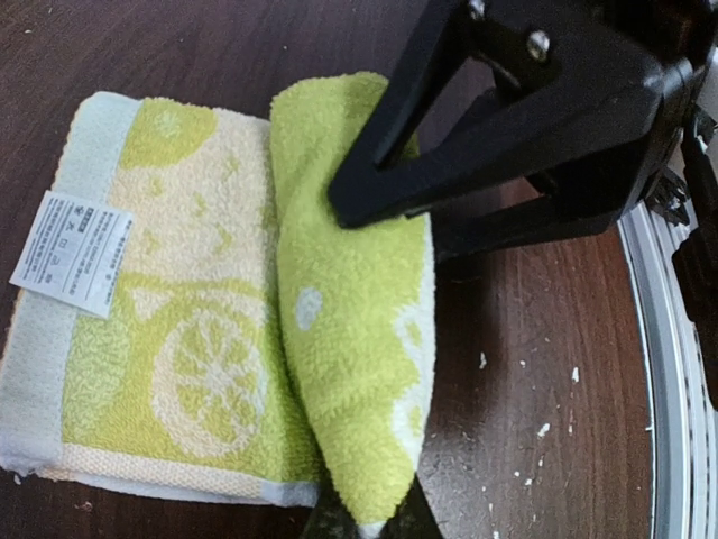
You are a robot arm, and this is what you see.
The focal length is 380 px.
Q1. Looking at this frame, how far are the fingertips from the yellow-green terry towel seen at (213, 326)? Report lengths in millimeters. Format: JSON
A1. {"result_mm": 59}

